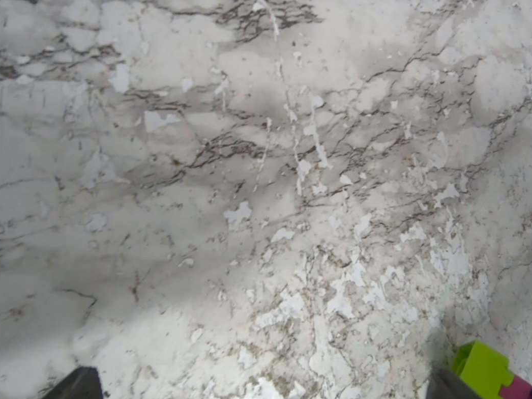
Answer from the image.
### From the tips of the fingers, how far forward along the approach axis is the lime green brick?
(A) 0.8 in
(B) 1.5 in
(C) 2.8 in
(D) 5.1 in
C

### How far to the side of the end effector does the lime green brick lie?
(A) left 5.1 in
(B) right 5.1 in
B

